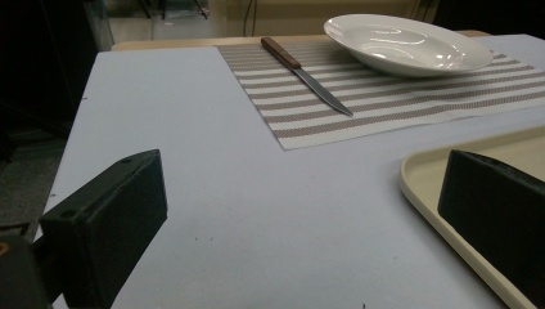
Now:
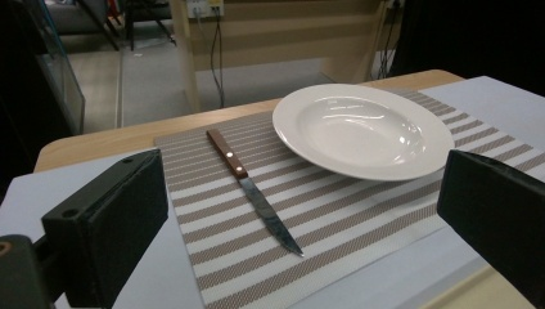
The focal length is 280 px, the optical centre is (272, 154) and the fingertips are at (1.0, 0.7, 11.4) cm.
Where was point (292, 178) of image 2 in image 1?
[340, 75]
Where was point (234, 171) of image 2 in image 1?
[289, 63]
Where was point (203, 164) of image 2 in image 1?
[260, 59]
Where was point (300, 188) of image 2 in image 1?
[347, 81]
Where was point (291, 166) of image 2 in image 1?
[338, 69]
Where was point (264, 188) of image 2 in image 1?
[315, 78]
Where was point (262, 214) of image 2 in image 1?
[316, 90]
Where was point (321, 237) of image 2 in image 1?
[368, 109]
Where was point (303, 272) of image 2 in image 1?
[354, 124]
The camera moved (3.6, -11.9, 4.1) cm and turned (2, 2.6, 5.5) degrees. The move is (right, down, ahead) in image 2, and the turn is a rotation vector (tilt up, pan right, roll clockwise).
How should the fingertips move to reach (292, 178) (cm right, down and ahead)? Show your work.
Match in image 1: (340, 75)
Lens distortion: small
With the camera's turn undone = (340, 75) rotated by (-2, -2.6, -5.5) degrees = (319, 81)
Disparity in y = 81 − 178 = -97 px
Pixels from centre = 81 − 154 = -73 px
Depth = (focal length × move down − pixels from centre × move ahead) ÷ disparity = (280 × (-11.9) − (-73) × 4.1) ÷ (-97) = (-3332 − (-299.3)) ÷ (-97) = -3032.7 ÷ (-97) = 31.3 cm
Right of the camera = (x − centre x) × depth ÷ focal length = (292 − 272) × 31.3 ÷ 280 = 2.2 cm
Down from the camera = (y − centre y) × depth ÷ focal length = (178 − 154) × 31.3 ÷ 280 = 2.7 cm
Offset = (right, down, depth) − fingertips = (2.2, 2.7, 31.3) − (1.0, 0.7, 11.4) = (1.2, 2.0, 19.9) cm
Between the fingers? no
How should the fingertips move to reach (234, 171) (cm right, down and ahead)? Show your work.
Match in image 1: (289, 63)
Lens distortion: small
With the camera's turn undone = (289, 63) rotated by (-2, -2.6, -5.5) degrees = (268, 73)
Disparity in y = 73 − 171 = -98 px
Pixels from centre = 73 − 154 = -81 px
Depth = (focal length × move down − pixels from centre × move ahead) ÷ disparity = (280 × (-11.9) − (-81) × 4.1) ÷ (-98) = (-3332 − (-332.1)) ÷ (-98) = -2999.9 ÷ (-98) = 30.6 cm
Right of the camera = (x − centre x) × depth ÷ focal length = (234 − 272) × 30.6 ÷ 280 = -4.2 cm
Down from the camera = (y − centre y) × depth ÷ focal length = (171 − 154) × 30.6 ÷ 280 = 1.9 cm
Offset = (right, down, depth) − fingertips = (-4.2, 1.9, 30.6) − (1.0, 0.7, 11.4) = (-5.2, 1.2, 19.2) cm
Between the fingers? no
